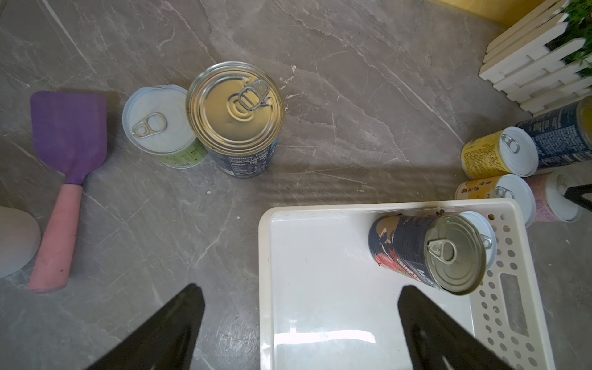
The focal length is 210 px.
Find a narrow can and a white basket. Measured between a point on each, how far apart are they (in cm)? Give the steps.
Narrow can: at (235, 103), depth ≈ 19.1 cm
White basket: at (330, 322), depth ≈ 27.5 cm
Gap across the image ≈ 26.5 cm
Depth gap = 27.5 - 19.1 = 8.4 cm
Total distance = sqrt(gap across the image^2 + depth gap^2) = sqrt(26.5^2 + 8.4^2) = 27.8 cm
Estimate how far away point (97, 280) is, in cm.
23.3
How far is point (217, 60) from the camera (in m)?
0.31
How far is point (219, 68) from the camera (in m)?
0.19
